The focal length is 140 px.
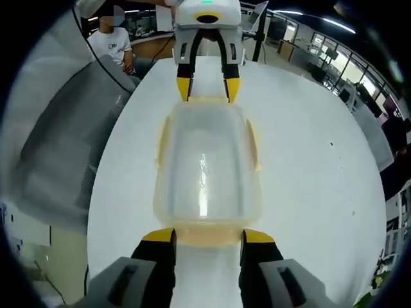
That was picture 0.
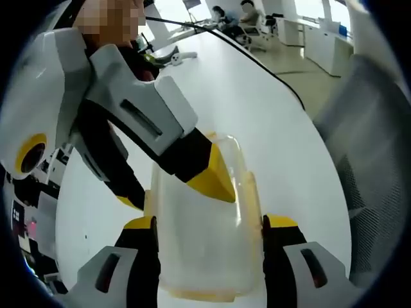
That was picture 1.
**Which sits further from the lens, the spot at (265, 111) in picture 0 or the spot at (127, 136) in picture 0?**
The spot at (265, 111) in picture 0

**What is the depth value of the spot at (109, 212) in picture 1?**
9.1 inches

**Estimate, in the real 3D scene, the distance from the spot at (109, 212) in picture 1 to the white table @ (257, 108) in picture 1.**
15.8 inches

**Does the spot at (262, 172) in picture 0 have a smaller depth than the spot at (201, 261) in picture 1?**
No

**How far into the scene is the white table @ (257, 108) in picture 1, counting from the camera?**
10.1 inches

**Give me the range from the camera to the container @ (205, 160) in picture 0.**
8.6 inches

